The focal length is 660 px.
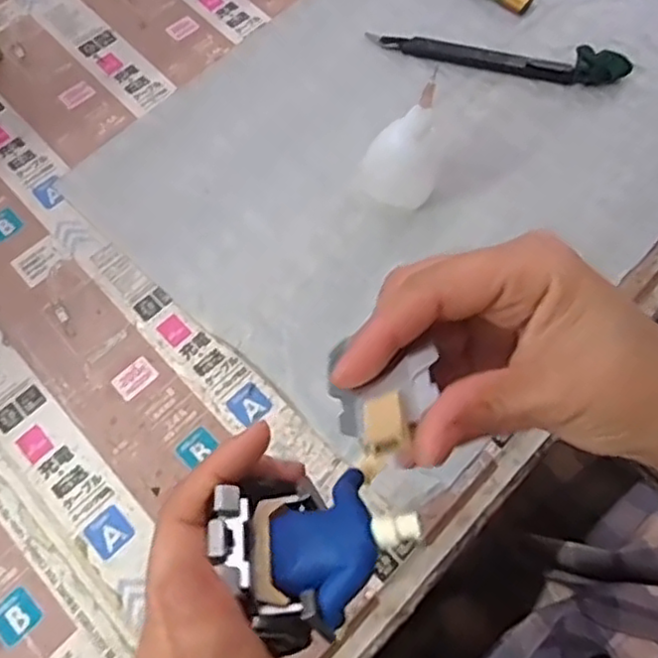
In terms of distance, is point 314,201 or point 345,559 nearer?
point 345,559

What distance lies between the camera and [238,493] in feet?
0.693

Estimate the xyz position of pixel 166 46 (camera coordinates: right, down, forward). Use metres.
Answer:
(-0.119, -0.208, 0.461)

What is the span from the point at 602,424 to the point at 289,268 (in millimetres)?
235

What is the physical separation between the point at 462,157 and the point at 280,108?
0.129 metres

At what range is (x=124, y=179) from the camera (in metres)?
0.414

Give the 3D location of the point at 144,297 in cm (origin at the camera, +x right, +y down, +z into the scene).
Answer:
(-11.1, -1.9, 39.2)

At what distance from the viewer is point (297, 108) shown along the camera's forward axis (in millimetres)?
446

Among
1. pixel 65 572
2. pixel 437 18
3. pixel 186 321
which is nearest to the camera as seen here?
pixel 65 572

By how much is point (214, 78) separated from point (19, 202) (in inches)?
6.24

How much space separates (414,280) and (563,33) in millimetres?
383

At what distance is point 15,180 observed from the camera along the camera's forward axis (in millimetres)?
412

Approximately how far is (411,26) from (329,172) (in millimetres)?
142

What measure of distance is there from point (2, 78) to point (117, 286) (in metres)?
0.187

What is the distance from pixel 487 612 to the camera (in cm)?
47.3

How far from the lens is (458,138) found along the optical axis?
0.451 meters

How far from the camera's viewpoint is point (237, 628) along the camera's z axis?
18.7cm

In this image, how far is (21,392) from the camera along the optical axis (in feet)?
1.200

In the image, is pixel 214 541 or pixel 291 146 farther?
pixel 291 146

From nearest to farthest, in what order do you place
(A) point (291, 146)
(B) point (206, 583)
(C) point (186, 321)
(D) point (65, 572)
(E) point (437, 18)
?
(B) point (206, 583) → (D) point (65, 572) → (C) point (186, 321) → (A) point (291, 146) → (E) point (437, 18)

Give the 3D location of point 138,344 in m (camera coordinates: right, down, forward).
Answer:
(-0.111, 0.009, 0.382)

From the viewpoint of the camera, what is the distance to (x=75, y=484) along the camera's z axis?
35.2 centimetres
